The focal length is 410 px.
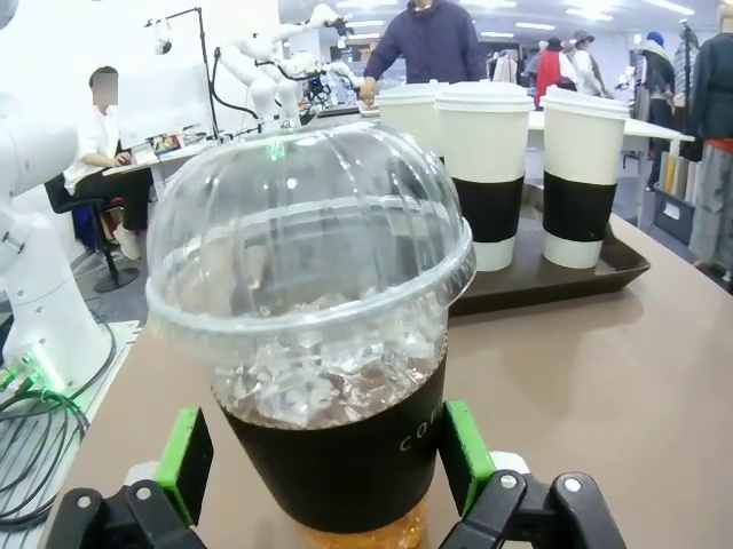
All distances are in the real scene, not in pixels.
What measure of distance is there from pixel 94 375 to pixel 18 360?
0.125 metres

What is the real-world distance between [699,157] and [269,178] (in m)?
3.071

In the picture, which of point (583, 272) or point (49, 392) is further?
point (49, 392)

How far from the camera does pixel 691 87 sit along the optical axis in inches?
67.80

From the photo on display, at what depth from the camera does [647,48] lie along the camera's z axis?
2.925 metres

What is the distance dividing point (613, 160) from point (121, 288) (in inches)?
109.77

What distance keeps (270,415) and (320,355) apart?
2.2 centimetres

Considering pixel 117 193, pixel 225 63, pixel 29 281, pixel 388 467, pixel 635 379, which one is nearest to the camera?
pixel 388 467

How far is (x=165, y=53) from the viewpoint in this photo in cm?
189.9

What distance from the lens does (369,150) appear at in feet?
0.314

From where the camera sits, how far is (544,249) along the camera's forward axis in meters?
0.404

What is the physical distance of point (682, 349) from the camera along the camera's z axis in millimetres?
260

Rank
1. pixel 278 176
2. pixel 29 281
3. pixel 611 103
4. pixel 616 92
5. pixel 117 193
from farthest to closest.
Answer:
pixel 616 92 > pixel 117 193 > pixel 29 281 > pixel 611 103 > pixel 278 176

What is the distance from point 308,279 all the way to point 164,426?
227 millimetres

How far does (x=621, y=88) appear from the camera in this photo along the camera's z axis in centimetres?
453.1

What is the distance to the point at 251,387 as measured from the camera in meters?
0.094

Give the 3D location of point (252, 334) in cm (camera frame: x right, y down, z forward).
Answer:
(-2.4, 1.0, 8.4)

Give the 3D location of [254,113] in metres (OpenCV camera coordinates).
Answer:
(-0.632, -0.965, 2.143)

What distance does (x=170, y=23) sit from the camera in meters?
1.863

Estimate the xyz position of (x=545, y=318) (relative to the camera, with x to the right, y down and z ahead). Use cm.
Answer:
(14.8, 2.8, 32.2)

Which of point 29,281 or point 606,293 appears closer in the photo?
point 606,293

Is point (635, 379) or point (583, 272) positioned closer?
point (635, 379)

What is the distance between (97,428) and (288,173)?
272 mm
